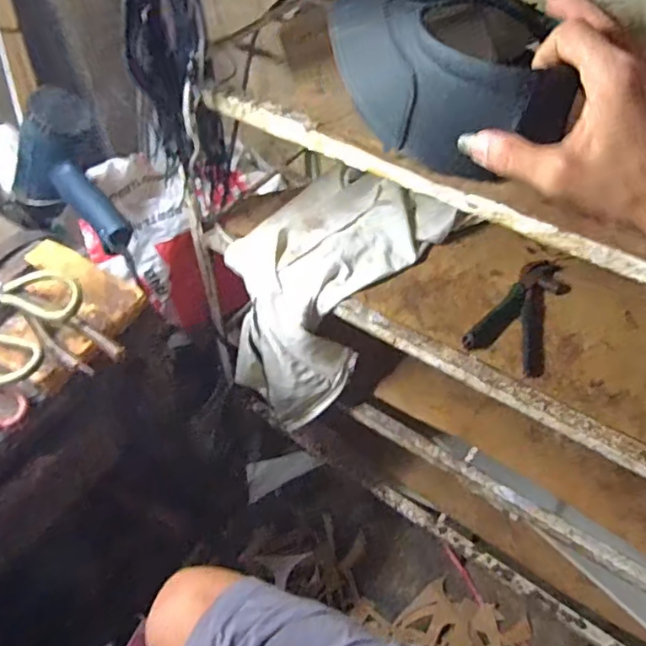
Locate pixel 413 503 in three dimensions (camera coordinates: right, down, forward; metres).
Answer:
(0.153, 0.306, 0.967)

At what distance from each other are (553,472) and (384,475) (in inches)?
11.76

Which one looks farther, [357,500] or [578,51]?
[357,500]

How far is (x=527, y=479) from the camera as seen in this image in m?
0.78

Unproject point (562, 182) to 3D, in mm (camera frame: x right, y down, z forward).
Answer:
(140, -82, 334)

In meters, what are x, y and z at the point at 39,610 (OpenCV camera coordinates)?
(-0.432, 0.437, 0.869)

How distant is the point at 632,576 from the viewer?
68.7 centimetres

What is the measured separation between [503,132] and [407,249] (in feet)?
1.19

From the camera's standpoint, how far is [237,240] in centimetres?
73.7

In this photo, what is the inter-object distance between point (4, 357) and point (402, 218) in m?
0.48

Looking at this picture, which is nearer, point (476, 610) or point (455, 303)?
point (455, 303)

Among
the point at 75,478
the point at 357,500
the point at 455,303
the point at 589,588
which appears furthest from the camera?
the point at 357,500

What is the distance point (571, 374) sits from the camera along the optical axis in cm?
61.4

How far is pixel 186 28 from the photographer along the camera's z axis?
0.52m

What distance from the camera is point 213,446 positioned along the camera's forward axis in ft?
3.40

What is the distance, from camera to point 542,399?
597 millimetres

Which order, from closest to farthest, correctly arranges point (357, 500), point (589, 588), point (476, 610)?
point (589, 588)
point (476, 610)
point (357, 500)

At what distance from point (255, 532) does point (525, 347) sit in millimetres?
655

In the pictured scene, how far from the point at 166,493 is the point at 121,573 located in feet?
0.46

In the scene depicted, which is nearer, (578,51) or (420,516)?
(578,51)

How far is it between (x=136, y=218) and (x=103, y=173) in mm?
94

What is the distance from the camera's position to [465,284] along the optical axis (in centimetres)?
70.0

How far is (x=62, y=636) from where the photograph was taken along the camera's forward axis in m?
0.89
